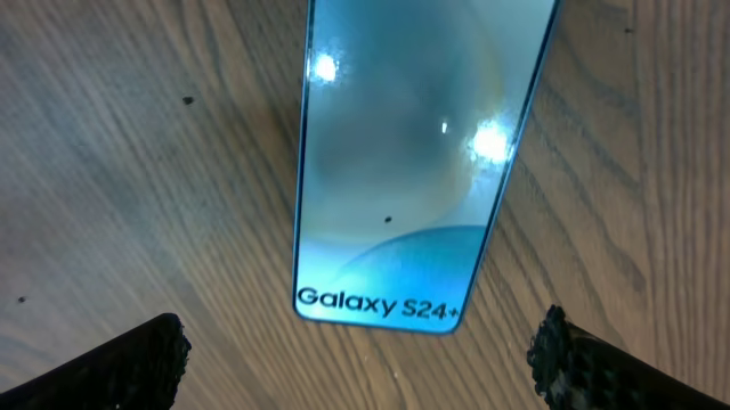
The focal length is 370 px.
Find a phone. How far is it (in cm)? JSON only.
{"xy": [422, 66], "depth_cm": 11.8}
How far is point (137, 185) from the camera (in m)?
0.15
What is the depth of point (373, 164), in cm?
13.2
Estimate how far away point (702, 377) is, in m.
0.19
